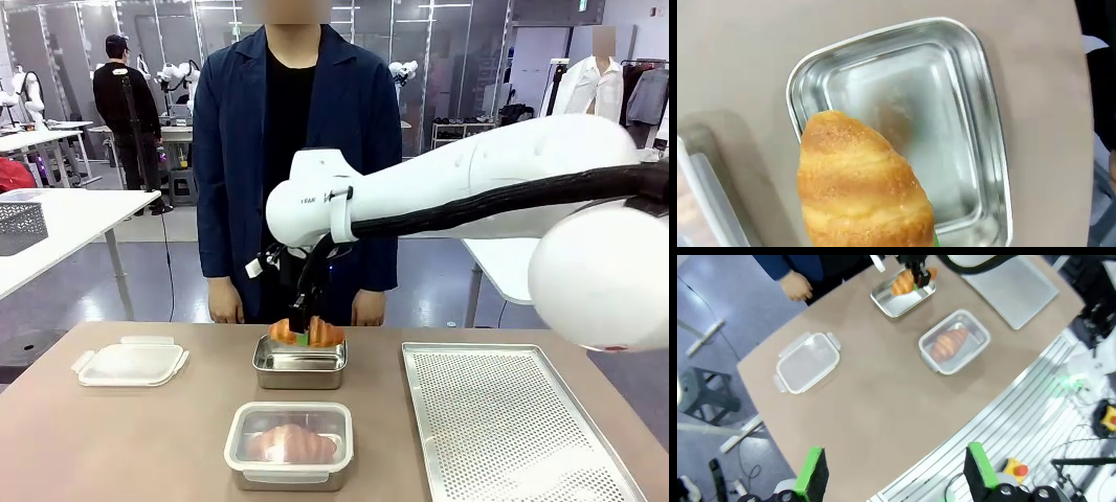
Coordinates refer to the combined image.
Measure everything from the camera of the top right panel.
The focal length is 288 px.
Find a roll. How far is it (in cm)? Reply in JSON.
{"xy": [863, 212], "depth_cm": 9.9}
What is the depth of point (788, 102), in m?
0.17
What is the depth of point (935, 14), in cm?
20.2
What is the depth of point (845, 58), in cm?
20.5
